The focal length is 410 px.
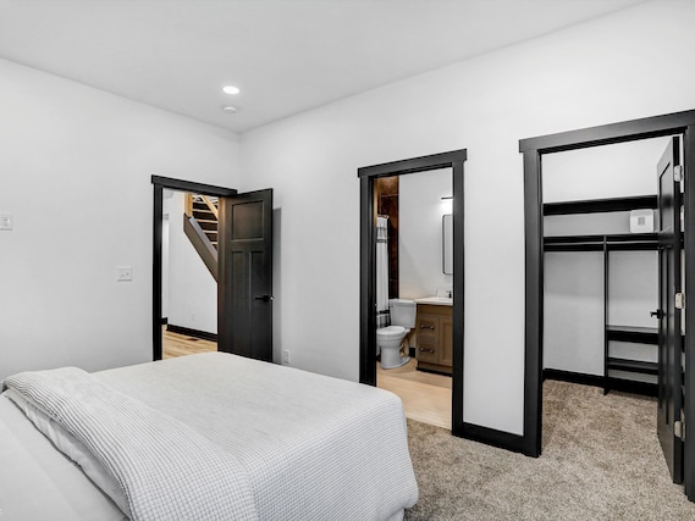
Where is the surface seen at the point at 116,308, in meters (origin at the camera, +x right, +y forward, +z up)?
(-1.98, 3.56, -0.41)

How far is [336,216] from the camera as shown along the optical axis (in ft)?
12.3

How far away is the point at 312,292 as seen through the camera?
3936mm

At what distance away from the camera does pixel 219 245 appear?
4.64 m

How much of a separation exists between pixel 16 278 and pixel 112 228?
772 millimetres

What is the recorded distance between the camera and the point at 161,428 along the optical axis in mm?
1427

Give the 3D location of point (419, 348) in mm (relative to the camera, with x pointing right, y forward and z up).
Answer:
(849, 4807, -1034)

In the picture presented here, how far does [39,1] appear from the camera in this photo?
2.35 metres

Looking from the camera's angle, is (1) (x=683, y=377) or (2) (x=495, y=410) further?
(2) (x=495, y=410)

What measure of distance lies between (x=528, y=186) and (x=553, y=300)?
7.61 feet

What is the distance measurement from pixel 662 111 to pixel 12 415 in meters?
3.55

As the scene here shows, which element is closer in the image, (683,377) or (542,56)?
(683,377)

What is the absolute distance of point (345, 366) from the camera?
3673 millimetres

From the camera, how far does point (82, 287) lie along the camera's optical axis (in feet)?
11.0

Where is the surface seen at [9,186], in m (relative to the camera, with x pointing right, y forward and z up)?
(-2.44, 3.00, 0.54)

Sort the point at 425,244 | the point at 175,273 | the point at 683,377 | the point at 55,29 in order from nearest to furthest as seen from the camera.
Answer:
the point at 683,377 → the point at 55,29 → the point at 425,244 → the point at 175,273

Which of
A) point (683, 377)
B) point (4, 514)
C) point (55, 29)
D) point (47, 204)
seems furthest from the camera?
point (47, 204)

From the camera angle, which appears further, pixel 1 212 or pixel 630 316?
pixel 630 316

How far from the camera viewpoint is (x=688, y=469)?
214cm

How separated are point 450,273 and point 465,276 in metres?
2.25

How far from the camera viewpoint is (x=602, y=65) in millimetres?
2438

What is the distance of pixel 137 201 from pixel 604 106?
3669 mm

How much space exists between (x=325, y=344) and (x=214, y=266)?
132 inches
